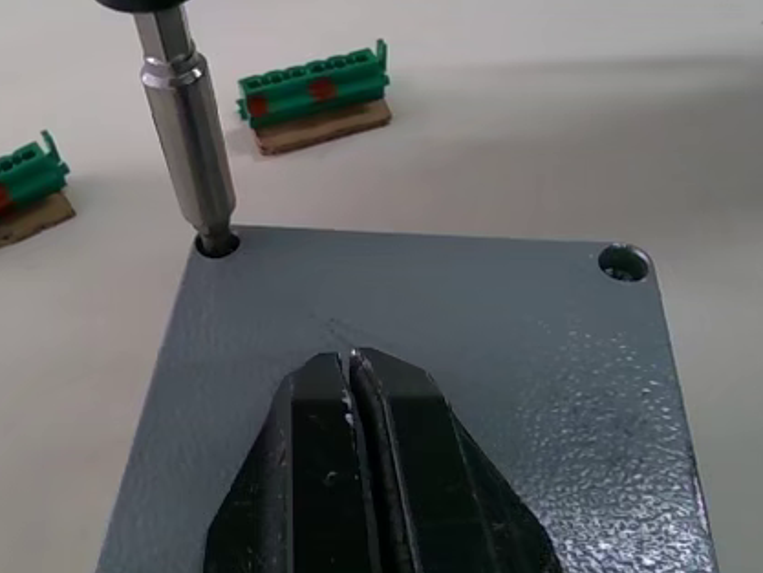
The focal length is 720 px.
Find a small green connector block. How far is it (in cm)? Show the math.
Pixel: (322, 85)
Edges: (308, 63), (321, 111)
Apparent span = sqrt((321 - 308)^2 + (111 - 63)^2) = 50 px
Physical span ≈ 1.5 cm
Depth = focal length * physical span / apparent span = 720 * 1.5 / 50 = 21.6 cm
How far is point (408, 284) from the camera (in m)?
0.11
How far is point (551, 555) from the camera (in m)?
0.07
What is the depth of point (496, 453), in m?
0.10
